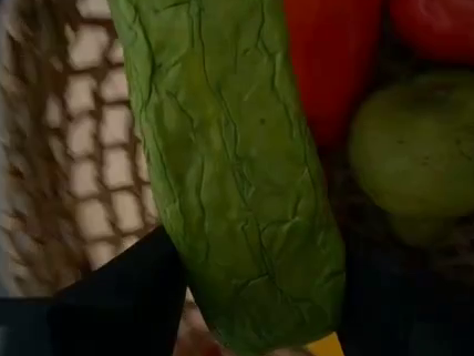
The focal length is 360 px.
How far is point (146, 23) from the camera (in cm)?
7.7
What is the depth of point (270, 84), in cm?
7.9
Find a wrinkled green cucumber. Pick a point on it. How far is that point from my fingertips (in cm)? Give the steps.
Where the fingertips would meet: pixel (257, 234), depth ≈ 11.0 cm
Wrinkled green cucumber: pixel (227, 146), depth ≈ 7.9 cm
Forward = object depth − fingertip depth = 7.9 − 11.0 = -3.1 cm
Right of the fingertips ≈ -0.9 cm
Down from the fingertips ≈ -2.4 cm
Straight-line distance = √(forward² + right² + down²) = √((-3.1)² + (-0.9)² + (-2.4)²) = 4.0 cm
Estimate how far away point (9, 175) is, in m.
0.144
